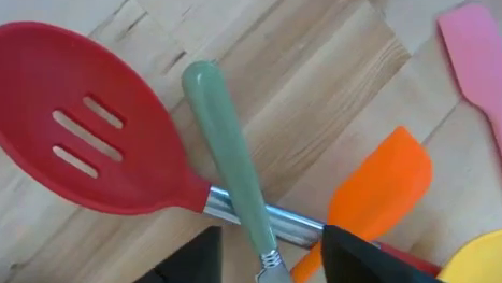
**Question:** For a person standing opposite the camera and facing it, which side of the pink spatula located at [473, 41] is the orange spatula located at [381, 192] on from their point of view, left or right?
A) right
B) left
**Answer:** A

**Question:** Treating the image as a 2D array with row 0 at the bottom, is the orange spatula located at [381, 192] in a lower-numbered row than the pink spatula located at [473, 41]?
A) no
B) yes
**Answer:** B

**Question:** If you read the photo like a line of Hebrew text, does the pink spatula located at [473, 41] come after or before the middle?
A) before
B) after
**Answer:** A

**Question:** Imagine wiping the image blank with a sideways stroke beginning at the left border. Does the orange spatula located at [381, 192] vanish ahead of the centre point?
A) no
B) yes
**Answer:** A

